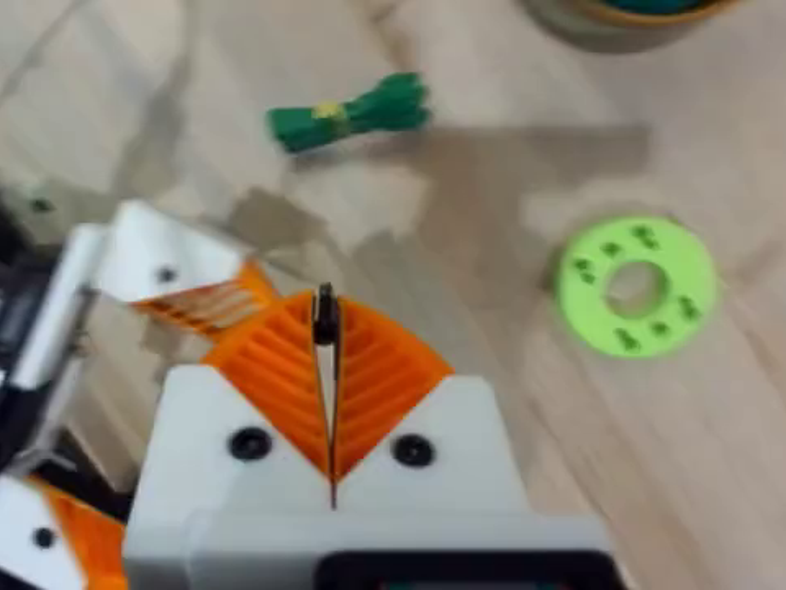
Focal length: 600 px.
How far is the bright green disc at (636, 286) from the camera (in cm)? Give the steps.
True size ≈ 8.5 cm
Endpoints: (636, 218), (636, 356)
Size in the image = 356 − 218 = 138 px
Distance from the camera = focal length × true size ÷ size in the image = 600 × 8.5 ÷ 138 = 37.0 cm
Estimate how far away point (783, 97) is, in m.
0.347
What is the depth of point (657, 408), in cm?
39.3
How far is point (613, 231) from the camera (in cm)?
35.7
